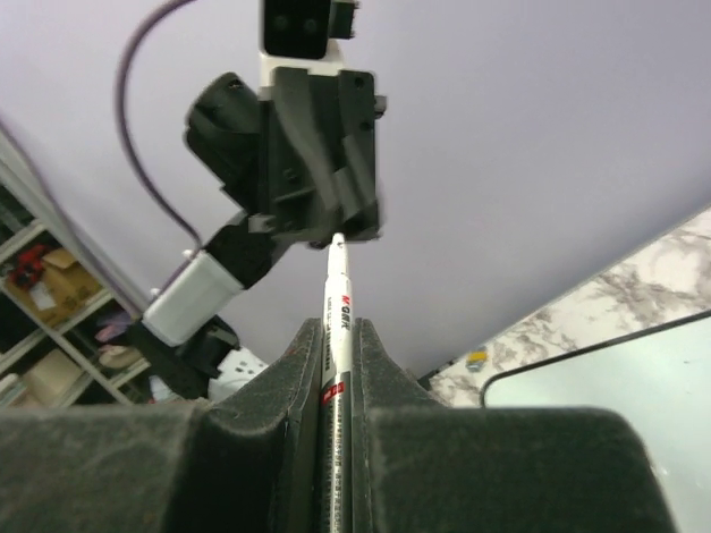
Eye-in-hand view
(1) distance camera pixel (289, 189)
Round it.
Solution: 25 cm
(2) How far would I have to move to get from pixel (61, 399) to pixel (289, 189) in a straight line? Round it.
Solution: 232 cm
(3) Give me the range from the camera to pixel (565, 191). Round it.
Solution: 76 cm
